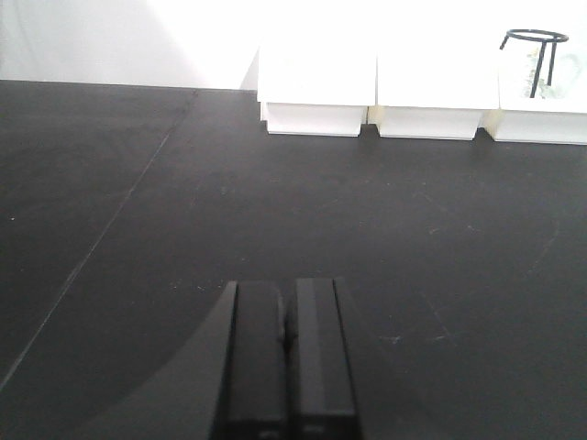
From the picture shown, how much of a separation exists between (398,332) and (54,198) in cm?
35.8

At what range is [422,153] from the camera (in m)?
0.586

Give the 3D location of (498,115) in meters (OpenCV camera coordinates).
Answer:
(0.287, -0.113, 0.612)

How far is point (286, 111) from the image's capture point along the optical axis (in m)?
0.615

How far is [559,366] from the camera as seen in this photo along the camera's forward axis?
0.304 metres

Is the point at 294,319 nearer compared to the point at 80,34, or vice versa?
the point at 294,319

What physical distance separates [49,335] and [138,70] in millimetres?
606

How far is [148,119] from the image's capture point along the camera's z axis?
0.668 meters

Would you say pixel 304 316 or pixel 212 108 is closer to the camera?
pixel 304 316

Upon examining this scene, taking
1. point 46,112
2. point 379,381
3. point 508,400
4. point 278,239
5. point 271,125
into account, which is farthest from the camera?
point 46,112

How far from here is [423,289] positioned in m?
0.362

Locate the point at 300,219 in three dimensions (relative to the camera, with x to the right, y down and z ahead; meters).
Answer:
(0.016, 0.019, 0.442)

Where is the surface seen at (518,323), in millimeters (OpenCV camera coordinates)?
(172, 91, 336)

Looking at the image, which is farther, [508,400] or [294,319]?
[508,400]

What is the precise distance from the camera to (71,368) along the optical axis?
0.286m

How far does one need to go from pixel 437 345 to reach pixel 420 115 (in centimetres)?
37.1

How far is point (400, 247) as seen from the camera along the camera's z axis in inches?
16.07

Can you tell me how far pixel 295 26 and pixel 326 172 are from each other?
0.343m

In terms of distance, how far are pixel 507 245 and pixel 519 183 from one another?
0.445ft

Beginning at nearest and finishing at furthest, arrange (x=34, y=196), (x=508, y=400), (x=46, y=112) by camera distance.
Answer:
1. (x=508, y=400)
2. (x=34, y=196)
3. (x=46, y=112)

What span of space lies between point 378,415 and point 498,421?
0.810 ft

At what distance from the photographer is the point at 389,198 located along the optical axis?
48.5 cm

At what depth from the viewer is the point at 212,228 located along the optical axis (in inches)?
16.71
